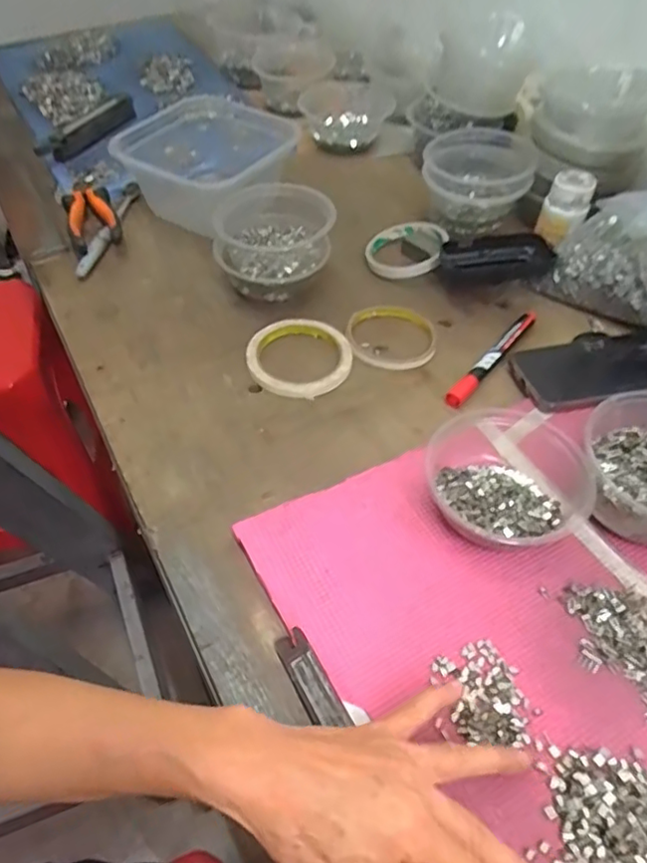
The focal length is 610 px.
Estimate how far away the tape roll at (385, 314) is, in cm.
59.5
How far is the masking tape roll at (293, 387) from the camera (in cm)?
57.7
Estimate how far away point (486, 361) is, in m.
0.562
